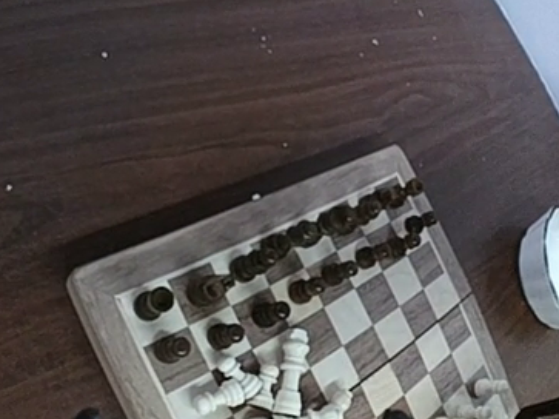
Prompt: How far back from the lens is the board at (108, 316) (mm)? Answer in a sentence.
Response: The board at (108, 316) has a depth from the camera of 274 mm.

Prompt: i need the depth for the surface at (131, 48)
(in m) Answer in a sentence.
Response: From where the picture was taken, the surface at (131, 48) is about 0.363 m away.

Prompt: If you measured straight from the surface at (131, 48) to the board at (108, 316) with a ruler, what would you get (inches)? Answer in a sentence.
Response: The surface at (131, 48) and the board at (108, 316) are 7.9 in apart.

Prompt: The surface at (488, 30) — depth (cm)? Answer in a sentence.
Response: The z-distance from the camera to the surface at (488, 30) is 64.6 cm.

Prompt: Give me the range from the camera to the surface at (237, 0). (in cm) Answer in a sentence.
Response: The surface at (237, 0) appears at a camera distance of 43.1 cm.

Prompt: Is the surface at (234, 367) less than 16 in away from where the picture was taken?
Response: yep

